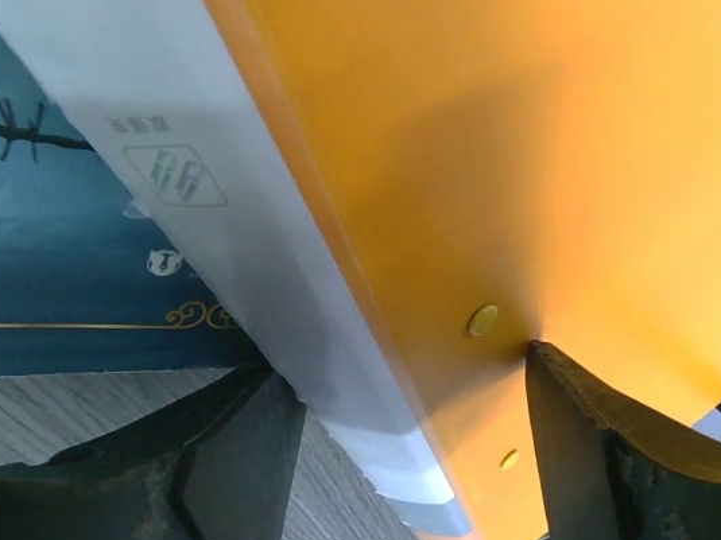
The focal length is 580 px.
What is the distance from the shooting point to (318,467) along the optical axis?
19.6 centimetres

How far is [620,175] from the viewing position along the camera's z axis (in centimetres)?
11.5

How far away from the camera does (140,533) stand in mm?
64

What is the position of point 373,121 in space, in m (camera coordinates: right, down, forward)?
(0.002, -0.019, 0.077)

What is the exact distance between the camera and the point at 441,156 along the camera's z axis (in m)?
0.086

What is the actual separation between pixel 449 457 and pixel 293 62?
0.103 meters

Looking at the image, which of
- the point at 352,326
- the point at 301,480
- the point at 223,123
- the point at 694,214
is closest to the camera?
the point at 223,123

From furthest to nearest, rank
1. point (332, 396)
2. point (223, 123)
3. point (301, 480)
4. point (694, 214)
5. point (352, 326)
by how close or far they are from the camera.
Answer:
point (301, 480) → point (694, 214) → point (332, 396) → point (352, 326) → point (223, 123)

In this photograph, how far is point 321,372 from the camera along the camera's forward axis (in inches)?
4.44

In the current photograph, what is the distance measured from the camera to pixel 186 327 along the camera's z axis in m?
0.112

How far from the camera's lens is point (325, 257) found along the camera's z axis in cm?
8.6

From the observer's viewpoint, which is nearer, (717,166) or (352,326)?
(352,326)

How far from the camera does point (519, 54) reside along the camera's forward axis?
0.274ft

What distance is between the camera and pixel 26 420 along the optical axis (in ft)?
0.421

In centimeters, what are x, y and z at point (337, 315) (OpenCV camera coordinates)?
(-0.3, 0.7, 9.6)

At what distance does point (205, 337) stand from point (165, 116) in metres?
0.055

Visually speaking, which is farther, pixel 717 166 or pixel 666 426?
pixel 717 166

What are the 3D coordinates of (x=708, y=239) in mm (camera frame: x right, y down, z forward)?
(100, -9, 157)

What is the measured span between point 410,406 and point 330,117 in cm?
6.5

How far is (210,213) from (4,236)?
0.100 feet

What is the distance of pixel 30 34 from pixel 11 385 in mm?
81
